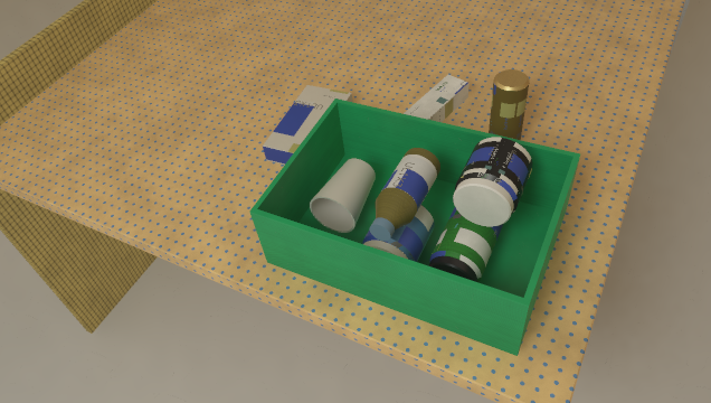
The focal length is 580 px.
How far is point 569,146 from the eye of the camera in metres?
0.99

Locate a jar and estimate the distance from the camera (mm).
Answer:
[492, 181], 748 mm

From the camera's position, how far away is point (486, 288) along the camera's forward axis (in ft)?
2.25

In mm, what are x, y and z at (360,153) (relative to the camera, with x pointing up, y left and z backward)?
(82, -9, -1008)

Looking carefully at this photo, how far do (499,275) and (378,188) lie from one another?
24.6 centimetres

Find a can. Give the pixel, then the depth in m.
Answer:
(509, 103), 0.919 m

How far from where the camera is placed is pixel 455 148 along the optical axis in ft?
2.95

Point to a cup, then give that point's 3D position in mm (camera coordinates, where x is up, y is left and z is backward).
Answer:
(344, 193), at (12, 16, -868)

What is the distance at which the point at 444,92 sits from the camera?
1.06 meters

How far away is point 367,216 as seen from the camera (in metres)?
0.93

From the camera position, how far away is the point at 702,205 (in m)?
1.72

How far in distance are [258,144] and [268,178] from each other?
0.09 meters

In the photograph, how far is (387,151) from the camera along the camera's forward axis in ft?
3.19

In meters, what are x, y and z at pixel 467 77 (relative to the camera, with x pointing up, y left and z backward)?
(0.240, -0.217, -1.143)

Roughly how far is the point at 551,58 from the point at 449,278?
64.6 centimetres

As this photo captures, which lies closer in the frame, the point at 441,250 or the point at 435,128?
the point at 441,250

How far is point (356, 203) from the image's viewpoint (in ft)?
2.87

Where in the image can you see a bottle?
(405, 191)

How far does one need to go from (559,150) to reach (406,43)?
52.7 centimetres

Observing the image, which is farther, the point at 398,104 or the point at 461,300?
the point at 398,104
